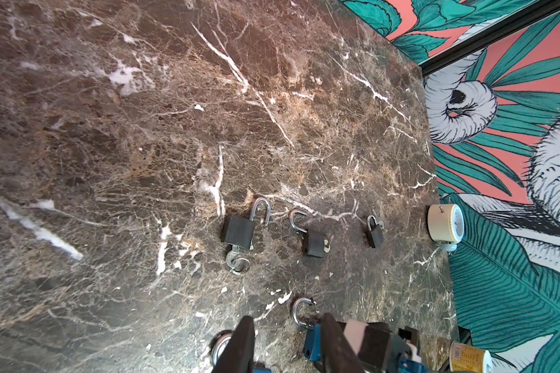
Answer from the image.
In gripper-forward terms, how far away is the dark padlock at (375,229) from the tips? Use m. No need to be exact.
about 0.26 m
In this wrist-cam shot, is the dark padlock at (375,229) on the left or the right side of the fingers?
right
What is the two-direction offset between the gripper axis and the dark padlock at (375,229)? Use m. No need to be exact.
right by 0.16 m; down by 0.14 m
